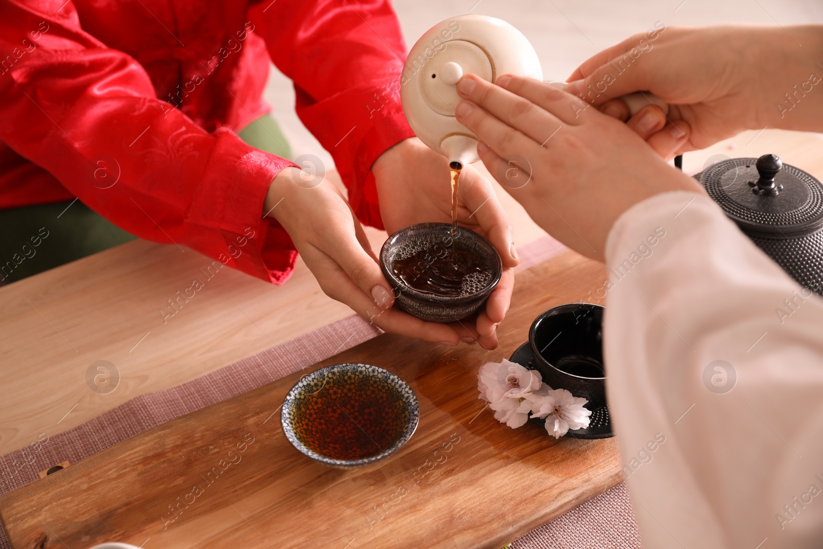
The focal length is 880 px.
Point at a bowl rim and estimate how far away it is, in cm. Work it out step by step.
Pixel: (349, 462)
Endpoints: (280, 418), (418, 411)
Size in the image = √((418 − 280)² + (418 − 411)²) = 138 px
Physical size ≈ 8.3 cm
Depth = focal length × physical size / size in the image = 880 × 8.3 / 138 = 52.9 cm
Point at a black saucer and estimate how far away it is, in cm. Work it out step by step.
Pixel: (596, 417)
Endpoints: (514, 352), (609, 438)
Size in the image = √((609 − 514)² + (438 − 352)²) = 128 px
Physical size ≈ 8.0 cm
Depth = focal length × physical size / size in the image = 880 × 8.0 / 128 = 55.0 cm
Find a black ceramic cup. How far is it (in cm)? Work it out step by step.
Pixel: (571, 350)
Endpoints: (557, 306), (590, 409)
Size in the image = √((590 − 557)² + (409 − 306)²) = 108 px
Physical size ≈ 7.1 cm
Depth = focal length × physical size / size in the image = 880 × 7.1 / 108 = 57.9 cm
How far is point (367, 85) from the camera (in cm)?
73.0
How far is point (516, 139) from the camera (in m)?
0.519
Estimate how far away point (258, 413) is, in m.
0.564
